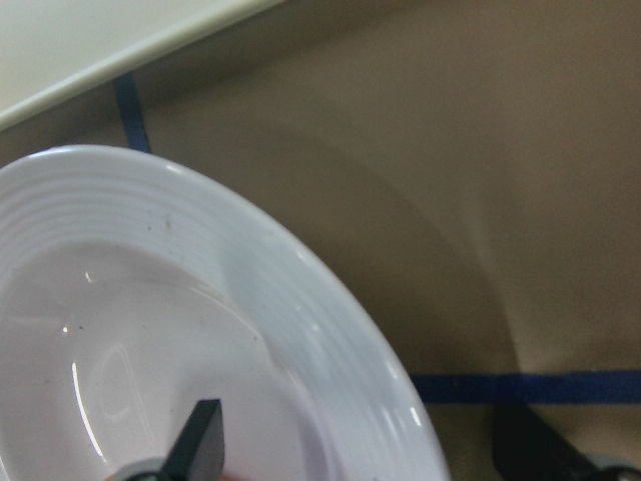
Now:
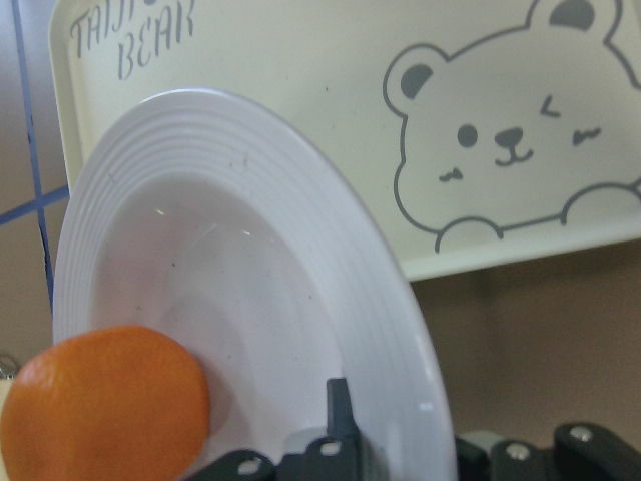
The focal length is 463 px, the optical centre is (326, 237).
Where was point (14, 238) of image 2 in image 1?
out of view
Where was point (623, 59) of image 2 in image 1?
out of view
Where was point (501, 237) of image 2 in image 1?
out of view
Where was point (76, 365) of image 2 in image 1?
out of view
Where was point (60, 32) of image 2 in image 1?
out of view
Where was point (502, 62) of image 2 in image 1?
out of view
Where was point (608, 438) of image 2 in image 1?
on the gripper
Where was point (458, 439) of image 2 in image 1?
on the gripper
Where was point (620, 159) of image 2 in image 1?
out of view
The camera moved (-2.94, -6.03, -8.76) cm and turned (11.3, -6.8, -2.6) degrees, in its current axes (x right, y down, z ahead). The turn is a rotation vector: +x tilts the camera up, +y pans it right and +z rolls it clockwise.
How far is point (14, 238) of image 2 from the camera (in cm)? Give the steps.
In image 1: out of view, so can't triangulate
Depth by eye ≈ 42.0 cm
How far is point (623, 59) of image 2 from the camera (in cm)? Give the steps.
In image 1: out of view, so can't triangulate
Depth by eye ≈ 18.3 cm
